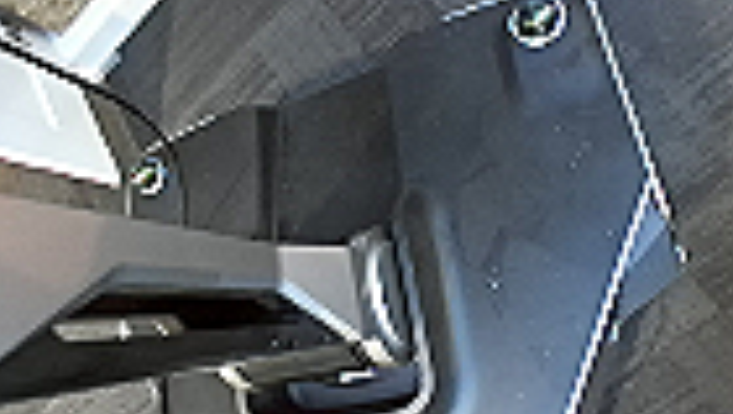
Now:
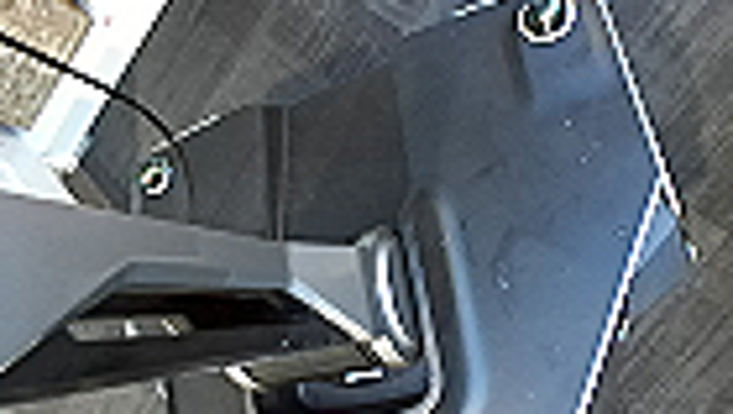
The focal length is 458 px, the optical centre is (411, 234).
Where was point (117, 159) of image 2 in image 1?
[142, 83]
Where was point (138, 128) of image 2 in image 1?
[169, 57]
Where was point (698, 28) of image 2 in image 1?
out of view
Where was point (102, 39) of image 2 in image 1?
out of view
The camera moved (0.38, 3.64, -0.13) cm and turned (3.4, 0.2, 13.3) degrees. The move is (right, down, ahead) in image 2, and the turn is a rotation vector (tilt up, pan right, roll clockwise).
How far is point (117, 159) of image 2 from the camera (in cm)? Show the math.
In image 1: (142, 83)
Lens distortion: small
Corrected for the turn = (142, 83) rotated by (-3.4, -0.2, -13.3) degrees = (119, 177)
Shift in y = 177 − 159 = 18 px
Pixels from centre = 177 − 234 = -57 px
Depth = (focal length × move down − pixels from centre × move ahead) ÷ shift = (458 × 3.64 − (-57) × (-0.13)) ÷ 18 = (1667.12 − 7.41) ÷ 18 = 1659.71 ÷ 18 = 92.2 cm
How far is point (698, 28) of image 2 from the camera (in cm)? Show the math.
In image 1: out of view, so can't triangulate
Depth ≈ 63.9 cm
